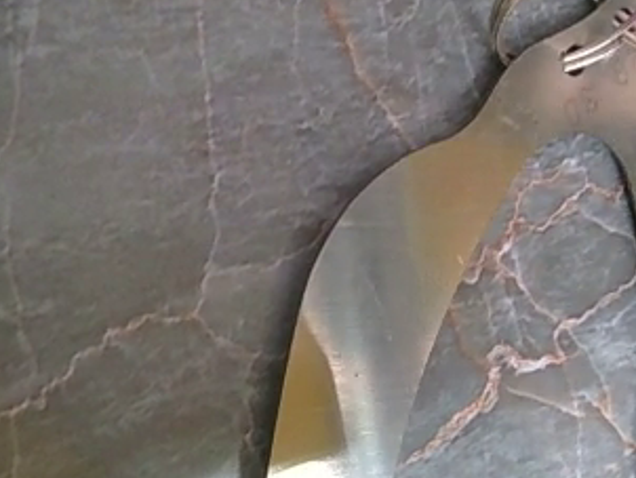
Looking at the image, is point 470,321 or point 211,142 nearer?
point 211,142

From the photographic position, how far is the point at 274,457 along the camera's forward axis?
10.2 cm

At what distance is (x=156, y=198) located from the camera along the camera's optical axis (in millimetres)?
89

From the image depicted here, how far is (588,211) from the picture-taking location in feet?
0.394

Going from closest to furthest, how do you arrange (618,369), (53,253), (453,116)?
1. (53,253)
2. (453,116)
3. (618,369)

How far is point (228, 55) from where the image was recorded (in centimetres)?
9.0

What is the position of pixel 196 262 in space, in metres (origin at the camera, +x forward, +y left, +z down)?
(0.093, 0.014, 0.003)

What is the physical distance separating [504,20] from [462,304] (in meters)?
0.038

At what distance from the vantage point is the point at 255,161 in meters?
0.094

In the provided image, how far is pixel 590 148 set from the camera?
0.118 metres

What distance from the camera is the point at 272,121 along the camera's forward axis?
94mm

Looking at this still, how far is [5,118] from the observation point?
0.080m

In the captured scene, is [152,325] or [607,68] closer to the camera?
[152,325]

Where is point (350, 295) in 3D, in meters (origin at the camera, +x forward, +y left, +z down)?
(0.103, -0.004, 0.007)

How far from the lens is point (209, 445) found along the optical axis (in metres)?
0.098

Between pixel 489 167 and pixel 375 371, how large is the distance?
0.031 meters

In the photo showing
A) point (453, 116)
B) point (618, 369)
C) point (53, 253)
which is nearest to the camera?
point (53, 253)

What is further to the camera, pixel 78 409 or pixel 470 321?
pixel 470 321

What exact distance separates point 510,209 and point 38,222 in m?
0.062

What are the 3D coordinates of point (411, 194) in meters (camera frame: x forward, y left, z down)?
(0.105, -0.012, -0.006)

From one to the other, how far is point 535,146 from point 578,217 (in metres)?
0.014

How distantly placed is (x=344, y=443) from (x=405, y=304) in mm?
20
